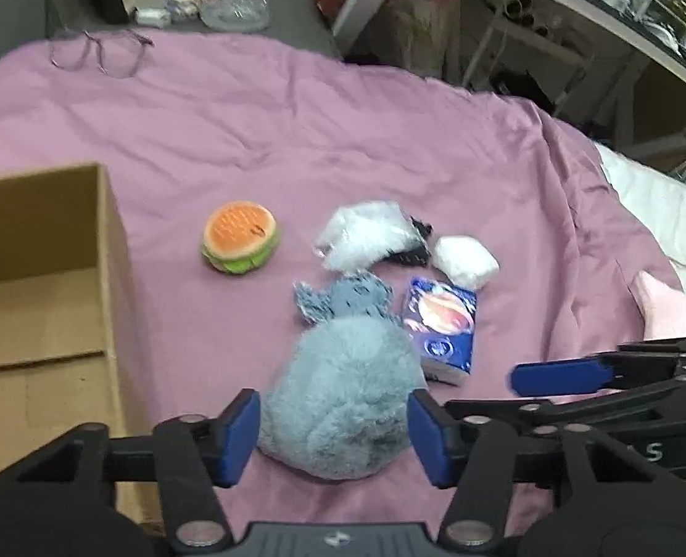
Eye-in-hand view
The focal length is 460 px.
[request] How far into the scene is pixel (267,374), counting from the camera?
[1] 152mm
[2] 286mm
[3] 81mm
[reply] 2
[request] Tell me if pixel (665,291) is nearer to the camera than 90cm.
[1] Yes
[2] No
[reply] 1
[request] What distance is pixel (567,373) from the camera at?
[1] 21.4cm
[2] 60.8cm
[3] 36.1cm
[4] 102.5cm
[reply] 1
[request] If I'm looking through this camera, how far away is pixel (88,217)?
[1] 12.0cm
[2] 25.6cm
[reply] 2
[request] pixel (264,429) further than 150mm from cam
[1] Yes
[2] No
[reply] 1
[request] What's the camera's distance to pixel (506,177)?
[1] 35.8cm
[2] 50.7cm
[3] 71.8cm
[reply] 2
